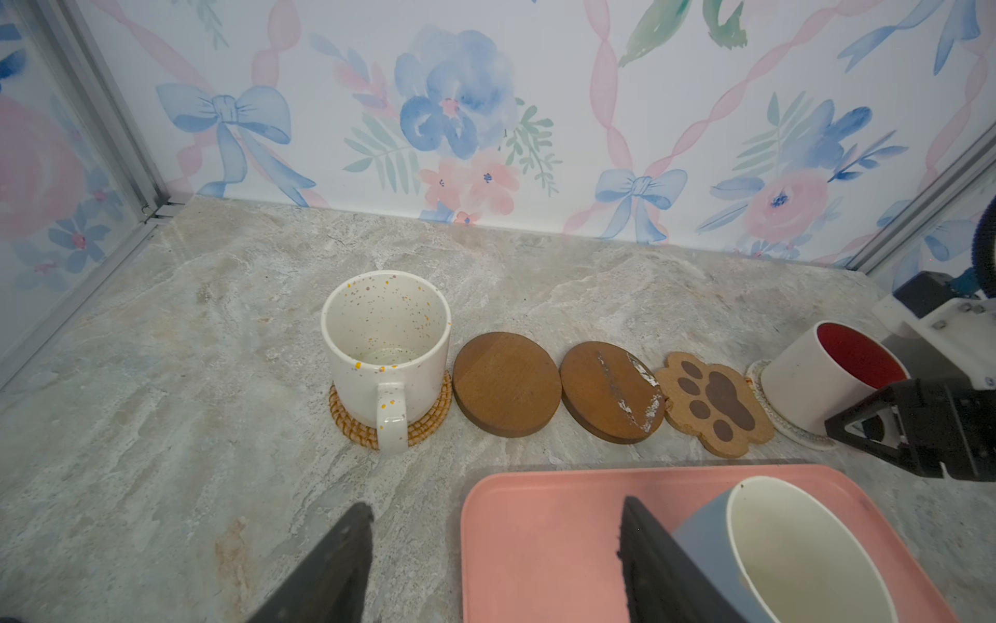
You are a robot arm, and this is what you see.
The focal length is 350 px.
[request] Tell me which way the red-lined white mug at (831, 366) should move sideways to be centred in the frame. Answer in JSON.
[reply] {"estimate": "left"}
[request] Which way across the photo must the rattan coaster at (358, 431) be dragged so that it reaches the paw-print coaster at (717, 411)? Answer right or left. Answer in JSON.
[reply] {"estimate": "right"}
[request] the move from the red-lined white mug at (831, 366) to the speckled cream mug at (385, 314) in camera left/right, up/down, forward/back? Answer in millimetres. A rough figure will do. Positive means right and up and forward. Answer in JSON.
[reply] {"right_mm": -408, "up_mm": 45, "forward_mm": -26}
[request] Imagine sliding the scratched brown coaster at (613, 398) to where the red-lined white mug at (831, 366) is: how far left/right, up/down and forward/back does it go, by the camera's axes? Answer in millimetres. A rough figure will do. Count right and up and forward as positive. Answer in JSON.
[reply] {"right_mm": 196, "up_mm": 33, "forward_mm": -21}
